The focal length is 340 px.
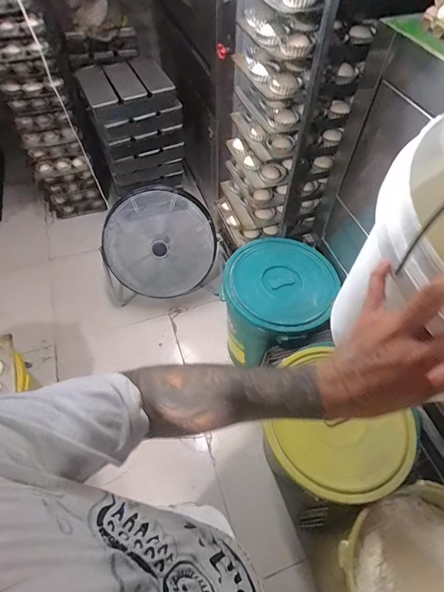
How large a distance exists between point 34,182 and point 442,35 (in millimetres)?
2102

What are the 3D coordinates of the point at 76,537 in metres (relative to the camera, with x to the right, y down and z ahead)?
(-0.105, 0.175, 0.245)

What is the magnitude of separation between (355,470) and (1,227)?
2254 millimetres

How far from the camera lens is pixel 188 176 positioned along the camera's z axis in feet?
7.079

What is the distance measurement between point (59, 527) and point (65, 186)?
87.58 inches

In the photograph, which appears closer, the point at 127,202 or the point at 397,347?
the point at 397,347

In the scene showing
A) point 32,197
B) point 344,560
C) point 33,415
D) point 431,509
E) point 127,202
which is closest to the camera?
point 33,415

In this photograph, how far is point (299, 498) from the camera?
1.290 meters

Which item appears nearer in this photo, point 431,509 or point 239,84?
point 431,509

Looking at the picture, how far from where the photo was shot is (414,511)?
959 mm

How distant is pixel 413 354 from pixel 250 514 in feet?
4.291

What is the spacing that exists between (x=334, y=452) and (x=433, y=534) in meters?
0.339

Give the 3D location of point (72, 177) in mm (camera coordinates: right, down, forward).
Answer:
(-919, -728, 2071)

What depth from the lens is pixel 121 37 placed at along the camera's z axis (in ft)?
6.423

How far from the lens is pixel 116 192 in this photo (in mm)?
2088

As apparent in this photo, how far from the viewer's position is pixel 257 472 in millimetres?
1358

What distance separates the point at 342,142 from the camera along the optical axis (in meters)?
1.094

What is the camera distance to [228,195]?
58.54 inches

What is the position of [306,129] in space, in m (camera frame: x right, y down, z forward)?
(0.267, -0.526, 1.069)

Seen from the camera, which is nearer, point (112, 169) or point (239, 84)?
point (239, 84)

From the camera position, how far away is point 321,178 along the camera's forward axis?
4.284ft

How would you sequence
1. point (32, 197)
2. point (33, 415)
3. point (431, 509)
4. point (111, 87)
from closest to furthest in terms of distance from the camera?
point (33, 415), point (431, 509), point (111, 87), point (32, 197)

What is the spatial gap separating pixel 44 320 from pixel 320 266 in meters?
1.466
